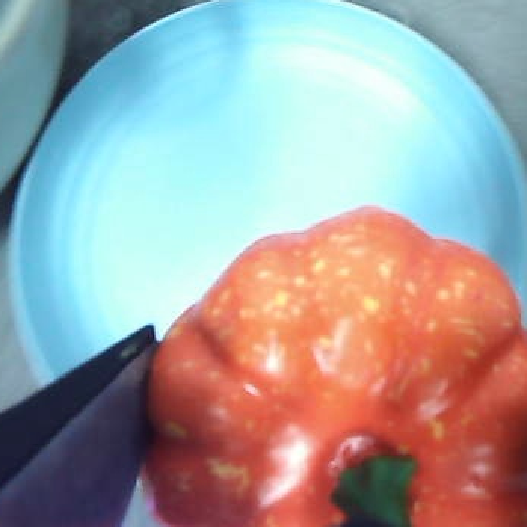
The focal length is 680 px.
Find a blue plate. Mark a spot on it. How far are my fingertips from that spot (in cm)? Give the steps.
Where the fingertips would meet: at (351, 343), depth: about 13.4 cm
Blue plate: at (251, 117), depth: about 29.5 cm
Forward = object depth - fingertip depth = 29.5 - 13.4 = 16.1 cm
Right of the fingertips: about -4.3 cm
Down from the fingertips: about -6.7 cm
Distance = sqrt(forward^2 + right^2 + down^2) = sqrt(16.1^2 + (-4.3)^2 + (-6.7)^2) = 18.0 cm
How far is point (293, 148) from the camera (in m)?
0.293
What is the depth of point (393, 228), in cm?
12.6
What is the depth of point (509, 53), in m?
0.306
